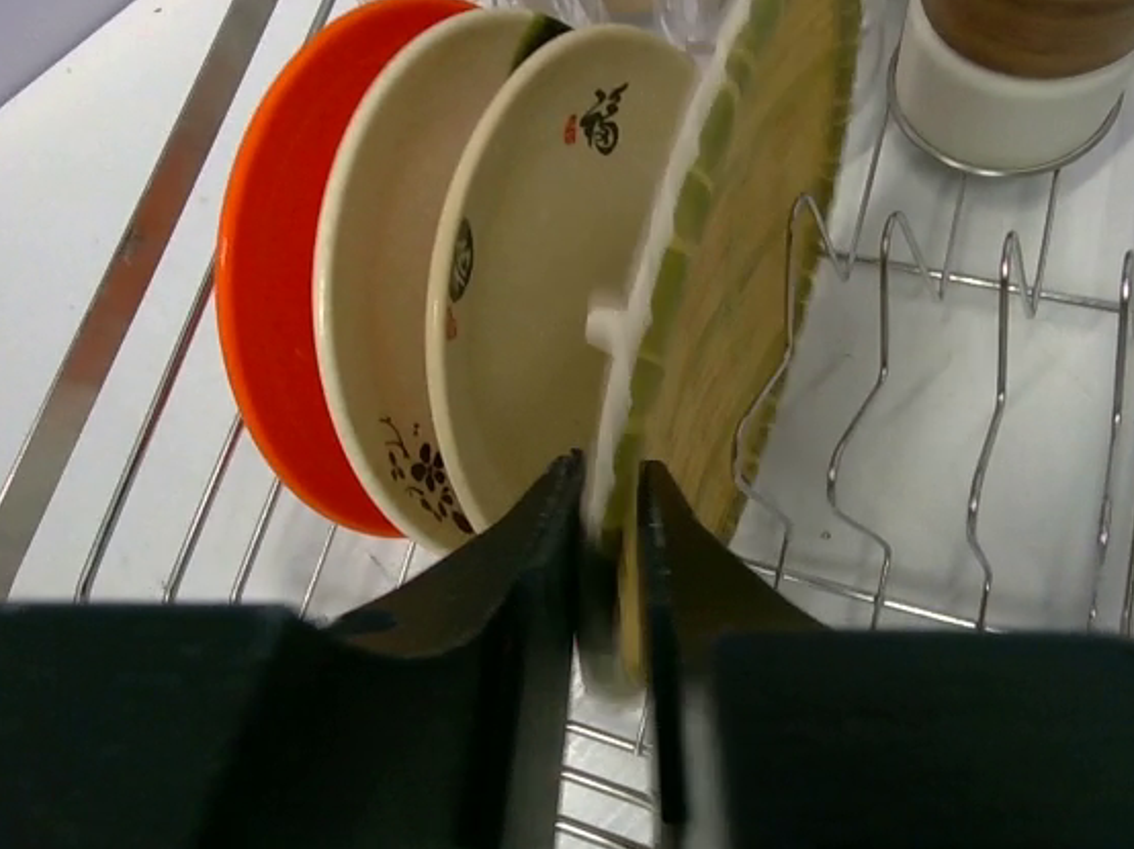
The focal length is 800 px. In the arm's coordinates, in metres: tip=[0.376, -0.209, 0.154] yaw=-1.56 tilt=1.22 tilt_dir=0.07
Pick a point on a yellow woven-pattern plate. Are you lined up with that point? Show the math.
Yellow woven-pattern plate: at (737, 264)
Going straight down, the gripper lands at: (610, 476)
Offset right in the picture: about 0.024 m
Offset up in the picture: about 0.054 m
Picture right, in the arm's axes = (cos(yaw), sin(yaw)) = (cos(-1.56), sin(-1.56)) = (0.011, -1.000)
Picture up, in the arm's axes = (-sin(yaw), cos(yaw)) = (1.000, 0.011)
Move = offset right * picture right + offset up * picture up = 0.024 * (0.011, -1.000) + 0.054 * (1.000, 0.011) = (0.054, -0.023) m
New position = tip + move = (0.376, -0.209) + (0.054, -0.023) = (0.430, -0.232) m
Distance to move = sqrt(0.054^2 + (-0.023)^2) = 0.059 m
Lined up (within 0.02 m)? 0.059 >= 0.02, so no
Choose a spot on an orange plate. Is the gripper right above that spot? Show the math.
Orange plate: at (265, 285)
Going straight down, the gripper lands at: (610, 476)
Offset right in the picture: about -0.078 m
Offset up in the picture: about 0.044 m
Picture right, in the arm's axes = (cos(yaw), sin(yaw)) = (cos(-1.56), sin(-1.56)) = (0.011, -1.000)
Picture up, in the arm's axes = (-sin(yaw), cos(yaw)) = (1.000, 0.011)
Move = offset right * picture right + offset up * picture up = -0.078 * (0.011, -1.000) + 0.044 * (1.000, 0.011) = (0.043, 0.078) m
New position = tip + move = (0.376, -0.209) + (0.043, 0.078) = (0.419, -0.131) m
Distance to move = sqrt(0.043^2 + 0.078^2) = 0.089 m
Lined up (within 0.02 m)? 0.089 >= 0.02, so no
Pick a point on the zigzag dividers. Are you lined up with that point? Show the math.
Zigzag dividers: at (999, 367)
Going straight down, the gripper lands at: (610, 476)
Offset right in the picture: about 0.107 m
Offset up in the picture: about 0.064 m
Picture right, in the arm's axes = (cos(yaw), sin(yaw)) = (cos(-1.56), sin(-1.56)) = (0.011, -1.000)
Picture up, in the arm's axes = (-sin(yaw), cos(yaw)) = (1.000, 0.011)
Move = offset right * picture right + offset up * picture up = 0.107 * (0.011, -1.000) + 0.064 * (1.000, 0.011) = (0.065, -0.106) m
New position = tip + move = (0.376, -0.209) + (0.065, -0.106) = (0.441, -0.315) m
Distance to move = sqrt(0.065^2 + (-0.106)^2) = 0.124 m
Lined up (within 0.02 m)? 0.124 >= 0.02, so no
